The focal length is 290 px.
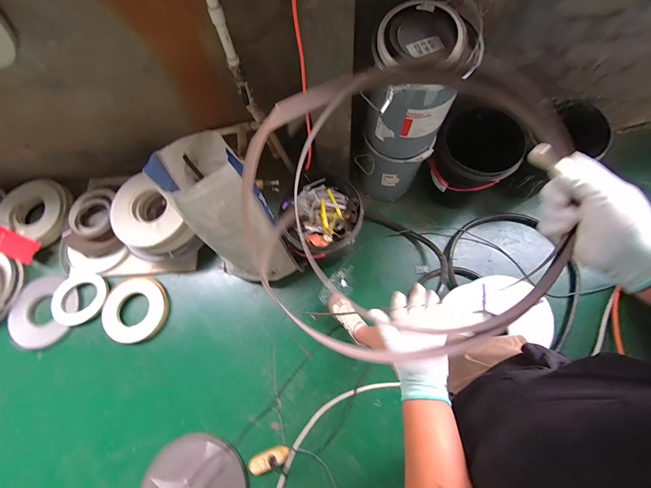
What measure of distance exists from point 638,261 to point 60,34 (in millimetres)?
1545

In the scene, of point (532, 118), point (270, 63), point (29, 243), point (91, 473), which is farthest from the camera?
point (29, 243)

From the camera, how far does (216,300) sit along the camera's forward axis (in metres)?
1.457

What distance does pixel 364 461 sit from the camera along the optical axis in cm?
121.9

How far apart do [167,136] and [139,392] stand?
122.4 centimetres

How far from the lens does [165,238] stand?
134.6cm

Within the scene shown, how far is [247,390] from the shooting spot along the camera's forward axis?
1.318 m

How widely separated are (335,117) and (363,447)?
1.351 m

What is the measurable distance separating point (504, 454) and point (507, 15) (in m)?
1.273

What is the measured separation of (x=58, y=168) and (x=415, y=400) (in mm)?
1983

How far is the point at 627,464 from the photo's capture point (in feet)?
0.814

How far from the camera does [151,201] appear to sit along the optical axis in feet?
4.525

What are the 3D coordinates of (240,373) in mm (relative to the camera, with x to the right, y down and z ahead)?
(-390, 594, 1345)

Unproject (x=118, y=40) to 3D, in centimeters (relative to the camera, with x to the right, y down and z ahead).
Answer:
(-71.9, -70.7, 101.8)

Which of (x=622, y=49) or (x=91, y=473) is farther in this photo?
(x=91, y=473)

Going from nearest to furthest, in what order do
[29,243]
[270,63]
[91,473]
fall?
[270,63]
[91,473]
[29,243]

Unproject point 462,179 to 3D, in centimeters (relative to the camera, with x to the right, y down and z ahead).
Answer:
(56.3, -26.7, 121.0)

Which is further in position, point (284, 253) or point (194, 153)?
point (284, 253)

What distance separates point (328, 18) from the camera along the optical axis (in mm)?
730

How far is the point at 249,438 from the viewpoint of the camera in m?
1.254

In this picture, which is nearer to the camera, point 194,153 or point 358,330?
point 194,153

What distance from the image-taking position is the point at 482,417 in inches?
15.85

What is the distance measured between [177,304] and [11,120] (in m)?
1.041
